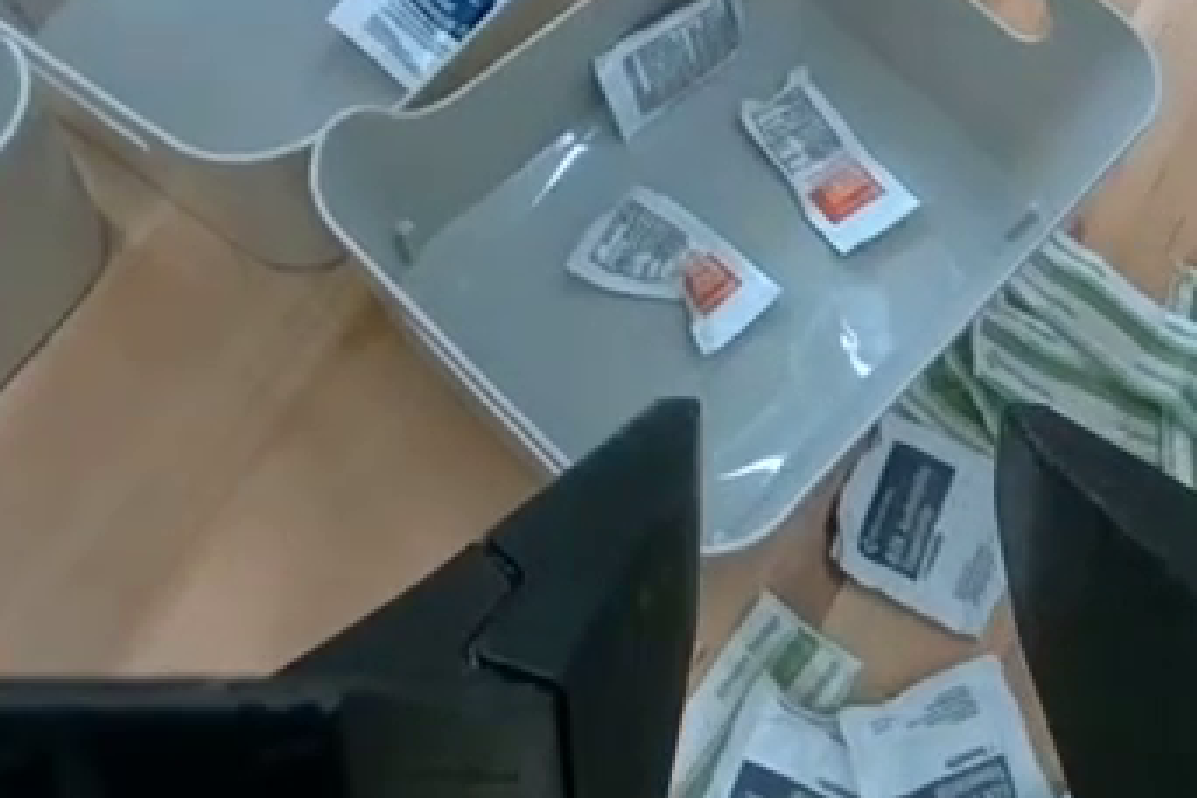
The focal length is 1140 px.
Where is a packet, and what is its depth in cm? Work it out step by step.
Position in the image: (855, 197)
Endpoints: (770, 102), (883, 232)
Apparent size = sqrt((883 - 770)**2 + (232 - 102)**2) = 172 px
Real size ~ 5.6 cm
Depth = focal length * real size / apparent size = 1140 * 5.6 / 172 = 37.1 cm
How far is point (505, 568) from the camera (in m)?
0.071
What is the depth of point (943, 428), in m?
0.337
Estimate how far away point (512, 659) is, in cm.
6.0
